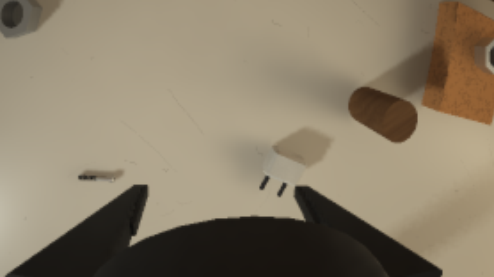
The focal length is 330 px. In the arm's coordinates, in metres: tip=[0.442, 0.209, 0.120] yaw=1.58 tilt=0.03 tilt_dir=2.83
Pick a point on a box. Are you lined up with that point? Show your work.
Box: pixel (459, 68)
Where the gripper would land: (212, 120)
Offset right in the image ≈ 0.238 m
Offset up in the image ≈ 0.065 m
Image right, in the arm's axes = (cos(yaw), sin(yaw)) = (cos(1.58), sin(1.58)) = (-0.009, 1.000)
Image up, in the arm's axes = (-sin(yaw), cos(yaw)) = (-1.000, -0.009)
Move = offset right × image right + offset up × image up = 0.238 × (-0.009, 1.000) + 0.065 × (-1.000, -0.009) = (-0.067, 0.237) m
Goal = tip + move = (0.442, 0.209) + (-0.067, 0.237) = (0.375, 0.446) m
Distance to move = √((-0.067)² + 0.237²) = 0.246 m
Lined up (within 0.02 m)? 0.246 ≥ 0.02, so no
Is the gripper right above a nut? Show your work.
Nut: pixel (7, 9)
Where the gripper would land: (212, 120)
Offset right in the image ≈ -0.187 m
Offset up in the image ≈ 0.106 m
Image right, in the arm's axes = (cos(yaw), sin(yaw)) = (cos(1.58), sin(1.58)) = (-0.009, 1.000)
Image up, in the arm's axes = (-sin(yaw), cos(yaw)) = (-1.000, -0.009)
Move = offset right × image right + offset up × image up = -0.187 × (-0.009, 1.000) + 0.106 × (-1.000, -0.009) = (-0.104, -0.188) m
Goal = tip + move = (0.442, 0.209) + (-0.104, -0.188) = (0.338, 0.021) m
Distance to move = √((-0.104)² + (-0.188)²) = 0.215 m
Lined up (within 0.02 m)? 0.215 ≥ 0.02, so no
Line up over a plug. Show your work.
Plug: pixel (283, 167)
Where the gripper would land: (212, 120)
Offset right in the image ≈ 0.063 m
Offset up in the image ≈ -0.037 m
Image right, in the arm's axes = (cos(yaw), sin(yaw)) = (cos(1.58), sin(1.58)) = (-0.009, 1.000)
Image up, in the arm's axes = (-sin(yaw), cos(yaw)) = (-1.000, -0.009)
Move = offset right × image right + offset up × image up = 0.063 × (-0.009, 1.000) + (-0.037) × (-1.000, -0.009) = (0.036, 0.063) m
Goal = tip + move = (0.442, 0.209) + (0.036, 0.063) = (0.478, 0.272) m
Distance to move = √(0.036² + 0.063²) = 0.073 m
Lined up before moving (within 0.02 m)? 0.073 ≥ 0.02, so no
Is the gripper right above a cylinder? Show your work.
Cylinder: pixel (384, 114)
Where the gripper would land: (212, 120)
Offset right in the image ≈ 0.129 m
Offset up in the image ≈ 0.023 m
Image right, in the arm's axes = (cos(yaw), sin(yaw)) = (cos(1.58), sin(1.58)) = (-0.009, 1.000)
Image up, in the arm's axes = (-sin(yaw), cos(yaw)) = (-1.000, -0.009)
Move = offset right × image right + offset up × image up = 0.129 × (-0.009, 1.000) + 0.023 × (-1.000, -0.009) = (-0.024, 0.129) m
Goal = tip + move = (0.442, 0.209) + (-0.024, 0.129) = (0.418, 0.338) m
Distance to move = √((-0.024)² + 0.129²) = 0.131 m
Lined up (within 0.02 m)? 0.131 ≥ 0.02, so no
